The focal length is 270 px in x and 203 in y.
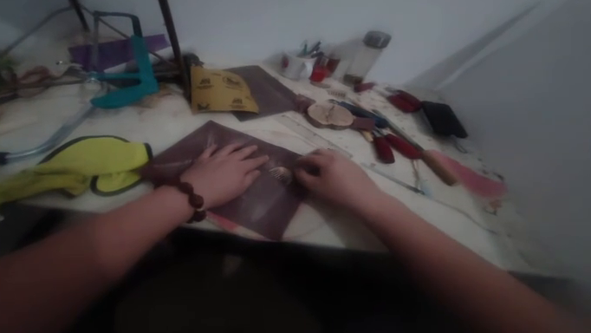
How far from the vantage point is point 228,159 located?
0.461 m

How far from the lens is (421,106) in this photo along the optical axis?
775 mm

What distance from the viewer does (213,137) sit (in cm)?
53.2

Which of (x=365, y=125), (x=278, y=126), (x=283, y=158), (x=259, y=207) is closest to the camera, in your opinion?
(x=259, y=207)

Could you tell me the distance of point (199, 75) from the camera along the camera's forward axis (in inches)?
22.76

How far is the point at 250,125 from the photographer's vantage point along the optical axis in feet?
1.921

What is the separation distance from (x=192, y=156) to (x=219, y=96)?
0.204m

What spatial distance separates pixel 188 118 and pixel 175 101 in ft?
0.259

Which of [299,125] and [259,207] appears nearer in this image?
[259,207]

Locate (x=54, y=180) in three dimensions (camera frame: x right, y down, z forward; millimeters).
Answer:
(-351, 28, 371)

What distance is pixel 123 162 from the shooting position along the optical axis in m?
0.418

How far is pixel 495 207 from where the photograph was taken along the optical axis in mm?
604

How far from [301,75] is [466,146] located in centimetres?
47.8

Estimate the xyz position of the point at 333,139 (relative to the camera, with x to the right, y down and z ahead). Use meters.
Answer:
(0.085, -0.081, 0.625)

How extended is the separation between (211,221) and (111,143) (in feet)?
0.764

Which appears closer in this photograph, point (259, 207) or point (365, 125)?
point (259, 207)

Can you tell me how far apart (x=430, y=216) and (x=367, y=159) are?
0.172 m

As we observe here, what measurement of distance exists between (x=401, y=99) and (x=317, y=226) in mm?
571

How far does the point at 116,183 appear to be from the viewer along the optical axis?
41.5 centimetres

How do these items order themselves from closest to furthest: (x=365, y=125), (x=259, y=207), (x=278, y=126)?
(x=259, y=207) < (x=278, y=126) < (x=365, y=125)

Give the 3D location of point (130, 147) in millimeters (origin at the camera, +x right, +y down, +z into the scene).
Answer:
(-273, -40, 423)

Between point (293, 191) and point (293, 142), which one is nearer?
point (293, 191)

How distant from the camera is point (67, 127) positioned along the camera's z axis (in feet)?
1.485
